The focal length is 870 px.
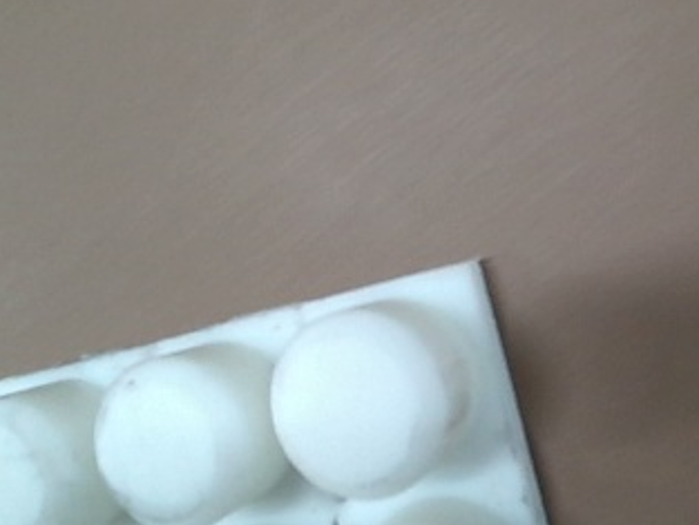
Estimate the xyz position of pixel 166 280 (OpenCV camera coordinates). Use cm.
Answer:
(-3.3, 0.3, 16.4)

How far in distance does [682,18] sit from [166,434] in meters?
0.100

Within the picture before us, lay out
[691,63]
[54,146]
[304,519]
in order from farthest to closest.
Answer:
1. [54,146]
2. [304,519]
3. [691,63]

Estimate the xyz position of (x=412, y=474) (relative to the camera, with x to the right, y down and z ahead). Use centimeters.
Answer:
(0.9, 3.0, 12.4)

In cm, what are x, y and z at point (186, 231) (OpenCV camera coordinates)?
(-2.9, -0.6, 16.2)

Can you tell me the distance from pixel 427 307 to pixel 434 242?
11 mm

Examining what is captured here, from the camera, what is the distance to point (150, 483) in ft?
0.449

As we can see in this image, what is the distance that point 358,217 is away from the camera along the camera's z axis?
148 millimetres

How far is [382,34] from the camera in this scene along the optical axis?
0.144 meters

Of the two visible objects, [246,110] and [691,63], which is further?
[246,110]

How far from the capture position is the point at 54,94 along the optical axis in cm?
17.3

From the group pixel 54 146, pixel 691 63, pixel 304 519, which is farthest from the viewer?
pixel 54 146

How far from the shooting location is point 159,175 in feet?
0.538

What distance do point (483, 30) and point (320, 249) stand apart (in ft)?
0.151

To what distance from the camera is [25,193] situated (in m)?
0.177

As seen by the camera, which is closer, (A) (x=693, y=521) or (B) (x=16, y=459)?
(A) (x=693, y=521)

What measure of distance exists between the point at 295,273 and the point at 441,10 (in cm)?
5.1

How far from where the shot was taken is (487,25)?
13.7cm

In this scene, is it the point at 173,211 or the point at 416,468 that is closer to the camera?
the point at 416,468

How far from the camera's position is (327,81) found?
14.9 centimetres

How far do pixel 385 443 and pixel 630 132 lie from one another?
59mm

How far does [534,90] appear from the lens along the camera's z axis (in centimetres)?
13.4
